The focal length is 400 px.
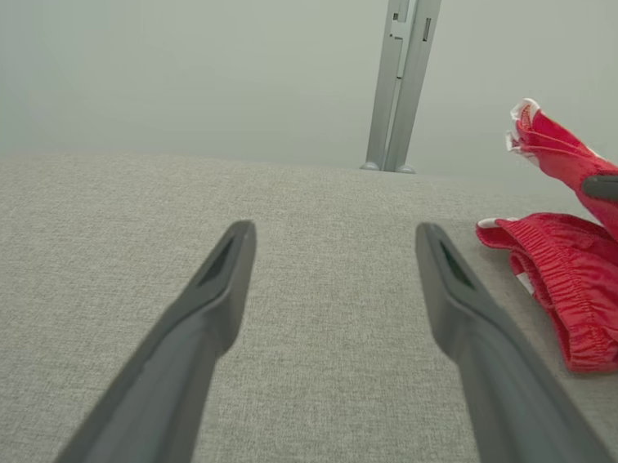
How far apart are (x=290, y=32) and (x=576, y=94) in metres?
0.516

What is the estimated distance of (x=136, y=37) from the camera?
66.0 cm

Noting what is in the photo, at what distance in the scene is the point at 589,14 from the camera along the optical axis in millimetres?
602

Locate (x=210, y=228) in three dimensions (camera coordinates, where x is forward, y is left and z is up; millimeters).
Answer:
(325, 80, 3)

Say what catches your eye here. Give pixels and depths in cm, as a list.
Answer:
- thin grey metal post (405, 55): 65.8 cm
- plain pale wall (82, 31): 65.8 cm

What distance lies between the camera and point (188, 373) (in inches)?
2.69

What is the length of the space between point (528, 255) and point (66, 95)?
2.624 feet

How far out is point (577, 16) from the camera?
60.4cm

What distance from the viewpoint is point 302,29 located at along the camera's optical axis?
2.105 feet

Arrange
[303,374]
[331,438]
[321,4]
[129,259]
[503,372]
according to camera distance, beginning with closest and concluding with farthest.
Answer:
1. [503,372]
2. [331,438]
3. [303,374]
4. [129,259]
5. [321,4]

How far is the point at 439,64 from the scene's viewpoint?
662 mm

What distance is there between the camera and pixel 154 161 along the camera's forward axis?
0.443m

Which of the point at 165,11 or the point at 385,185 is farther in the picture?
the point at 165,11

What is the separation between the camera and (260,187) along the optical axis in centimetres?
39.1

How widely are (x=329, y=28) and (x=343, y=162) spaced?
0.245m

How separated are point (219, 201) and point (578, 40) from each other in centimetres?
65.9

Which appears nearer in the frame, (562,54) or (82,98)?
(562,54)

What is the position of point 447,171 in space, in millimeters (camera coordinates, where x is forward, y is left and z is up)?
(775, -275, 121)
